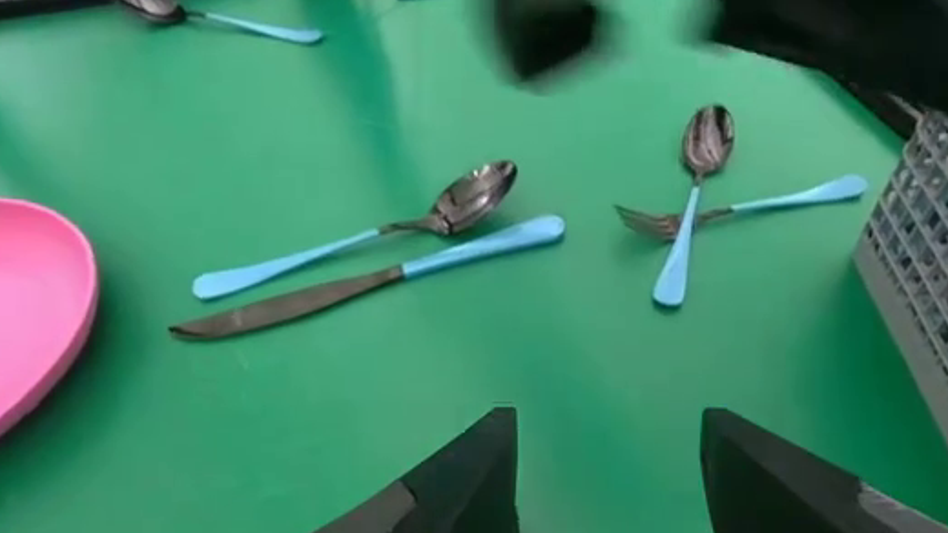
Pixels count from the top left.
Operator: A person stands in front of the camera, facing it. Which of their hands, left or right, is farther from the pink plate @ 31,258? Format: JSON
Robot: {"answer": "left"}
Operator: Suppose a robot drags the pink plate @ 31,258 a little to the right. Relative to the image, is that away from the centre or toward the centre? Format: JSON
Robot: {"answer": "toward the centre"}
